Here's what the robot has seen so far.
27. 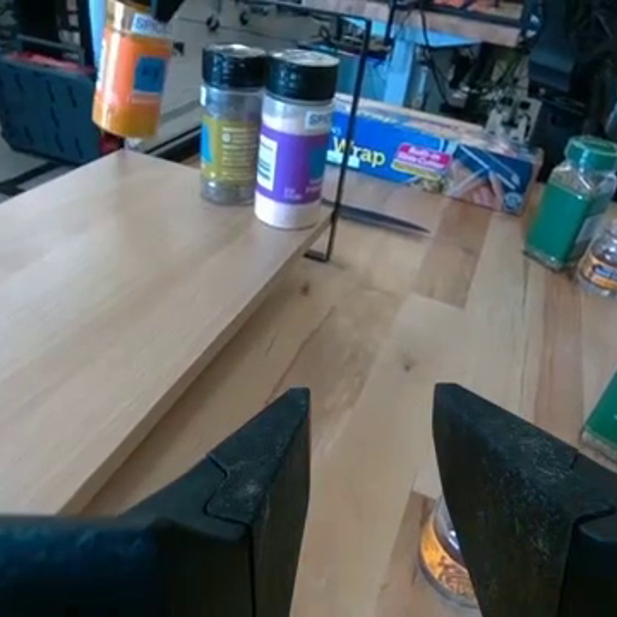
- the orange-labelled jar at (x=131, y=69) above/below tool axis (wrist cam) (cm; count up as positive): 8
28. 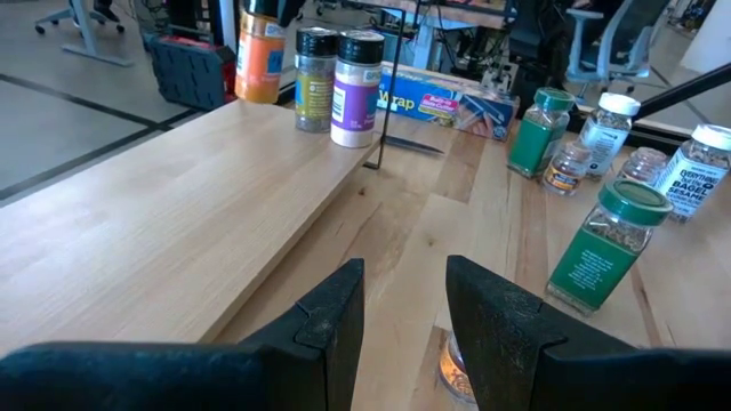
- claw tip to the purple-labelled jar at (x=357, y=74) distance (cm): 29
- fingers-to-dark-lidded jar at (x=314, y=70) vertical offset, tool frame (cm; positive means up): 6
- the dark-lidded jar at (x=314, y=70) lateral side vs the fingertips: left
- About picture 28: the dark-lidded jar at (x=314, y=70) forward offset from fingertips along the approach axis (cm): 31
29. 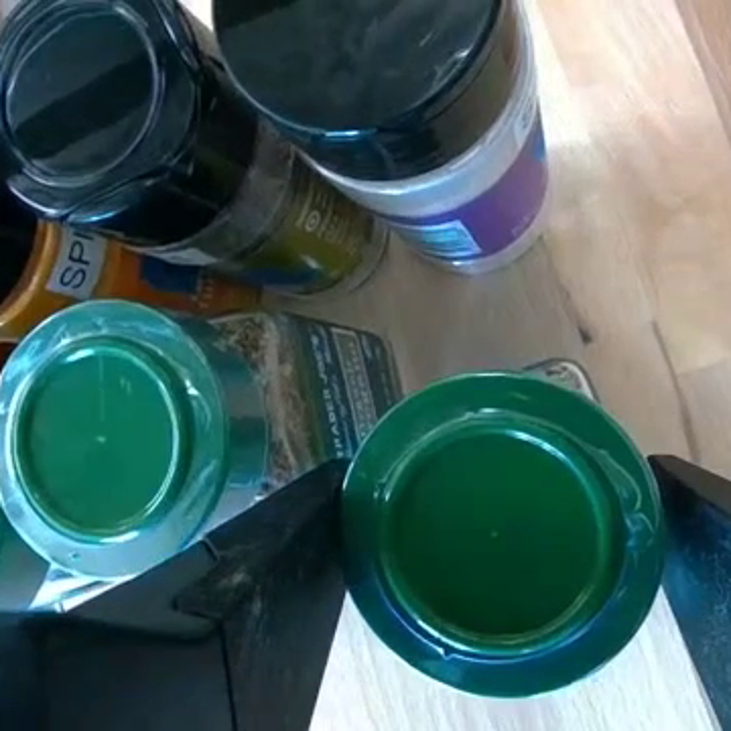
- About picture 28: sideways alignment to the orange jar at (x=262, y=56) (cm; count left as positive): 12
